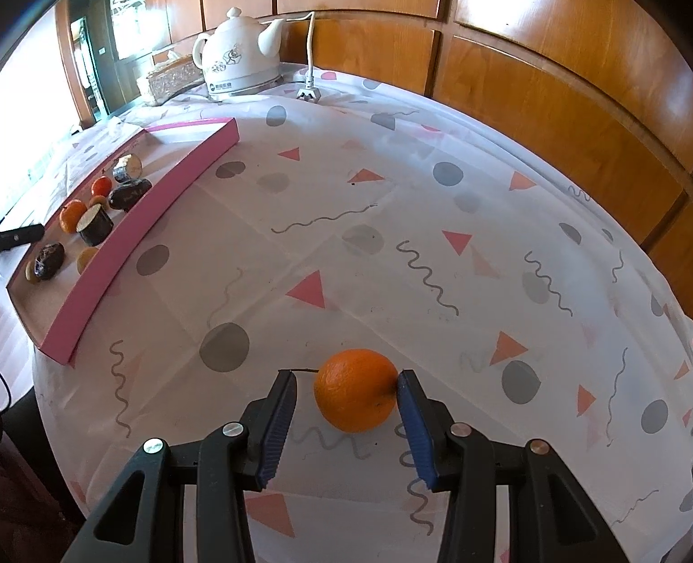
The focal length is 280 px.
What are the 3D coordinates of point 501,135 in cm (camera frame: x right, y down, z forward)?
(20.6, -20.0, 29.2)

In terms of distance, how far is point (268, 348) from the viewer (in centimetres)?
15.3

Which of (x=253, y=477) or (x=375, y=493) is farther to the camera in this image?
(x=375, y=493)

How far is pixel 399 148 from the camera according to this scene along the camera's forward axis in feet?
0.881

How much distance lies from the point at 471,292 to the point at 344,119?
0.778 feet

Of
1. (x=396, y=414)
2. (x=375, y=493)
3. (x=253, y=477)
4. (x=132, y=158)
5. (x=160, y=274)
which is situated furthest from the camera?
(x=132, y=158)

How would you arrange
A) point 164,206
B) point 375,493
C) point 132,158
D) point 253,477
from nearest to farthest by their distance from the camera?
point 253,477, point 375,493, point 164,206, point 132,158

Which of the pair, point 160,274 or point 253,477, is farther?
point 160,274

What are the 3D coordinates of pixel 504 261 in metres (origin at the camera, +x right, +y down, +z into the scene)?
(0.131, -0.018, 0.204)

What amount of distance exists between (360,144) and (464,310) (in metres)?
0.210

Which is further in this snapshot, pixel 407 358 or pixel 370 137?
pixel 370 137

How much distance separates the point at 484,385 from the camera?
0.146 metres

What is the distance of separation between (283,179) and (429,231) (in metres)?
0.139

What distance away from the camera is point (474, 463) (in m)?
0.057

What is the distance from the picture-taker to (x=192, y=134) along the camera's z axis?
0.937 ft

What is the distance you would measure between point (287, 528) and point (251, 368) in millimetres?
92

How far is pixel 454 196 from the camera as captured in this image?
24.2cm

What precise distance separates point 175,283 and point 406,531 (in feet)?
0.700

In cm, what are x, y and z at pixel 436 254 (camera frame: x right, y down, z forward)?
(6.8, -2.1, 20.3)

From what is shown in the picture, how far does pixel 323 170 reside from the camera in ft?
0.827

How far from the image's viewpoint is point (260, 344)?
0.154m

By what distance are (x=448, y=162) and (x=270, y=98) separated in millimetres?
244

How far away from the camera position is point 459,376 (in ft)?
0.491
